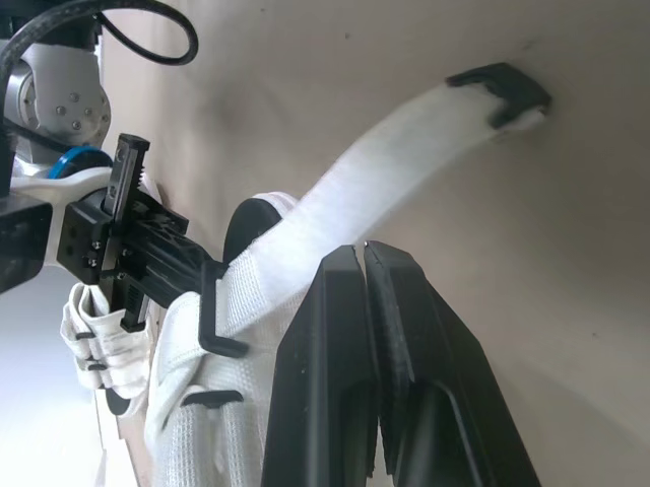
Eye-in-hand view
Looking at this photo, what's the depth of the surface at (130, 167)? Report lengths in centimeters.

20.8 cm

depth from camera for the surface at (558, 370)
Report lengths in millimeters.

118 mm

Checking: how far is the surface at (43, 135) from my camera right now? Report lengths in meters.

0.237 m

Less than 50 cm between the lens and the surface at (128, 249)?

yes

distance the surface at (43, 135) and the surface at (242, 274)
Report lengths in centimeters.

18.1 cm

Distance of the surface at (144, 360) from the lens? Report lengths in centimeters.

43.3 cm

